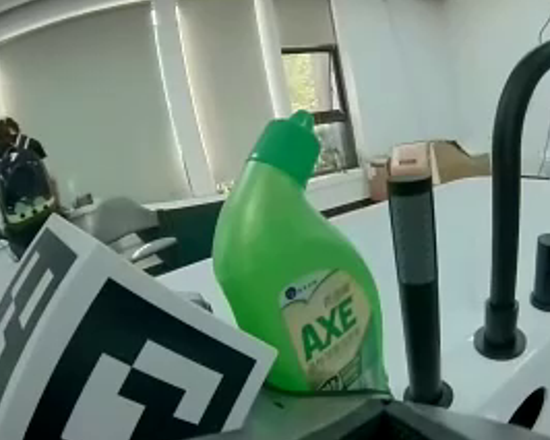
<question>I want to know how far the black arched faucet @ (507, 205) is from the camera. No need to be exact.</question>
<answer>0.2 m from the camera.</answer>
